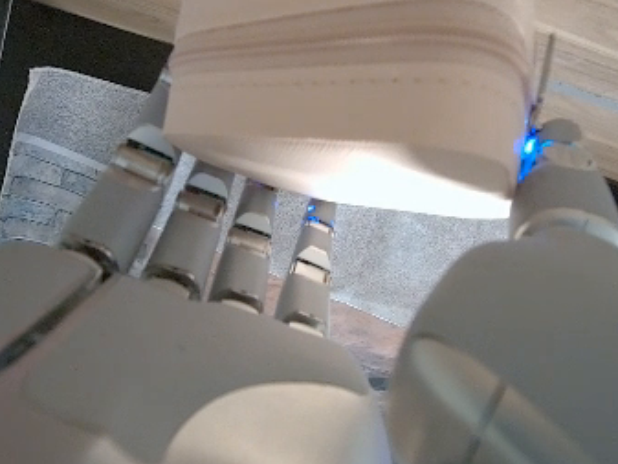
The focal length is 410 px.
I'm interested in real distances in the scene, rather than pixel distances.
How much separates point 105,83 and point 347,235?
368 millimetres

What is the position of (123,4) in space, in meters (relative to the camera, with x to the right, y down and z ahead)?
(-0.215, -0.246, 0.459)

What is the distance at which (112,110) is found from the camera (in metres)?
0.518

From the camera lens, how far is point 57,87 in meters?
0.466

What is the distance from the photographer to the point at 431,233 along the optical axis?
603 mm

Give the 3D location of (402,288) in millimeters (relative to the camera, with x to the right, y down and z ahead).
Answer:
(138, 76, 603)

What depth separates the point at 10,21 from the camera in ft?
1.751

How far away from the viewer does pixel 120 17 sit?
0.506m

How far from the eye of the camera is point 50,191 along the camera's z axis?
502mm

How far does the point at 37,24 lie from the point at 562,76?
637 millimetres

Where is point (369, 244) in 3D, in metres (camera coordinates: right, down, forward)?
(0.088, 0.016, 0.589)

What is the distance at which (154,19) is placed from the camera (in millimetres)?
481

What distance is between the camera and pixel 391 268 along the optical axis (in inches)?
23.54

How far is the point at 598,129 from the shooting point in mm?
458
